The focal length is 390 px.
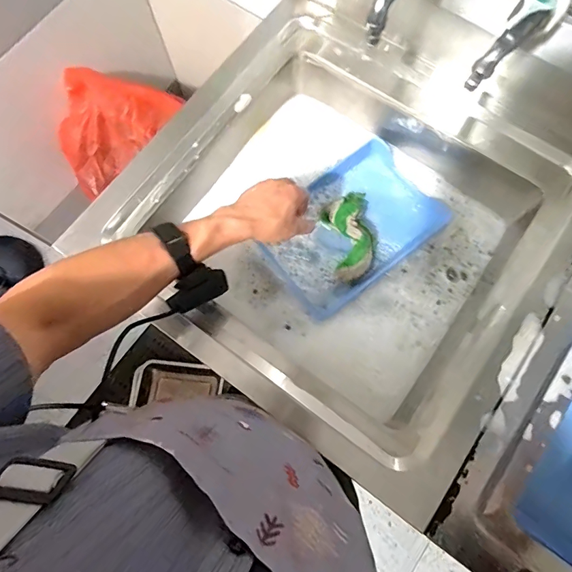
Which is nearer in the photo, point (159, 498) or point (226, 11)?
point (159, 498)

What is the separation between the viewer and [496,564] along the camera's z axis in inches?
17.55

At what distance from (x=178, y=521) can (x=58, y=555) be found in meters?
0.067

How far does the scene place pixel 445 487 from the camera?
464 millimetres

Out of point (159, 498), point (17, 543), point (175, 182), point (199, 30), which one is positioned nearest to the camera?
point (17, 543)

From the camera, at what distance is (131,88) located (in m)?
0.894

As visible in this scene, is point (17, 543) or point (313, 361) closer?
point (17, 543)

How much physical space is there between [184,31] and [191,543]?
1.410 metres

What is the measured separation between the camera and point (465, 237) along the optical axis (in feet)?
2.203

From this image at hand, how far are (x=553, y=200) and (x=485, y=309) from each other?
0.657ft

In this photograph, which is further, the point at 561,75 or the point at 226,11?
the point at 226,11

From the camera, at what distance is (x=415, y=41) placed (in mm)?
620

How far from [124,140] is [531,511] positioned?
108.6cm

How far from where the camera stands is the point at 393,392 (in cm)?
59.6

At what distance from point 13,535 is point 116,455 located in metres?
0.069

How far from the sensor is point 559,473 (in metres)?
0.578

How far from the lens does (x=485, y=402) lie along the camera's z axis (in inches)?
19.22

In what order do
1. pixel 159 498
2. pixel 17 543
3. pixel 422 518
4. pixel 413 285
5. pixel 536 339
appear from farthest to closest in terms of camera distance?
pixel 413 285, pixel 536 339, pixel 422 518, pixel 159 498, pixel 17 543

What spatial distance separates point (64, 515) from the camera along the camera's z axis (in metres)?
0.203

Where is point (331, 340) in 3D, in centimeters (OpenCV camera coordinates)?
(7.2, 8.6, 61.9)

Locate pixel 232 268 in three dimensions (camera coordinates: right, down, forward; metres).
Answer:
(-0.089, -0.029, 0.657)

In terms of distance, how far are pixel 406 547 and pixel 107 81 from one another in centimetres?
157.7

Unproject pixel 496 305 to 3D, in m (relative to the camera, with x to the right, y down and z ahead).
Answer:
(0.276, 0.025, 0.516)
